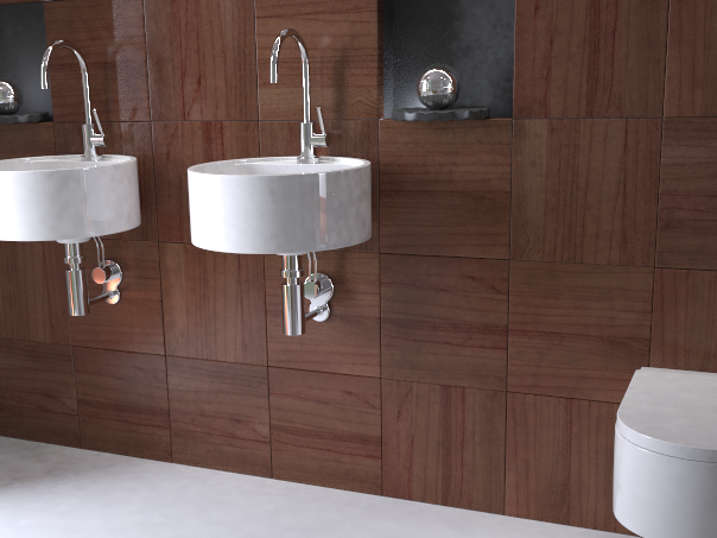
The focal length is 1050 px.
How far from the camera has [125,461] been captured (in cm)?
294

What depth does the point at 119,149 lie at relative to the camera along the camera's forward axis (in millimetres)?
2791

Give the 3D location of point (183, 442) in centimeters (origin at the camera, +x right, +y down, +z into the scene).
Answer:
(-49, 48, 290)

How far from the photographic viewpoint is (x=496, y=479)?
2.57 meters

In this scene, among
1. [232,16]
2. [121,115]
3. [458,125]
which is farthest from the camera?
[121,115]

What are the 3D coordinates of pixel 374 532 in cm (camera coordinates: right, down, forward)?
(4, 63, 249)

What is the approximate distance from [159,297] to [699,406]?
1.44 metres

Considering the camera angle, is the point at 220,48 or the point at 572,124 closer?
the point at 572,124

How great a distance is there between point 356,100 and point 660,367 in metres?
0.92

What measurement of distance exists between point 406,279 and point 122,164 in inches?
29.3

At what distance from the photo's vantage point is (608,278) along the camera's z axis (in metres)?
2.38

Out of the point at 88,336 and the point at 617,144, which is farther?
the point at 88,336

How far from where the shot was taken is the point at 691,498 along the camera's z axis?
1.85m

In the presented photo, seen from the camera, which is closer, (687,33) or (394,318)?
(687,33)

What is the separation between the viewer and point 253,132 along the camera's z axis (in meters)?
2.63

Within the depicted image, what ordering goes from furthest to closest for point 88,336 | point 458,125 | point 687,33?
1. point 88,336
2. point 458,125
3. point 687,33

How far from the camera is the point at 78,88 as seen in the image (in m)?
2.80

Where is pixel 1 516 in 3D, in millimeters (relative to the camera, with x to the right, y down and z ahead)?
(-904, 626, 2583)

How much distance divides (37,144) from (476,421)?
1.42 m

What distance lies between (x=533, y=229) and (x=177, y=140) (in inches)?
37.2

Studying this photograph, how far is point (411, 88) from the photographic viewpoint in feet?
8.48

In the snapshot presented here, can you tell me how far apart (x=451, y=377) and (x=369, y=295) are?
28 centimetres

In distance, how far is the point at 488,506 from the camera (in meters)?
2.59
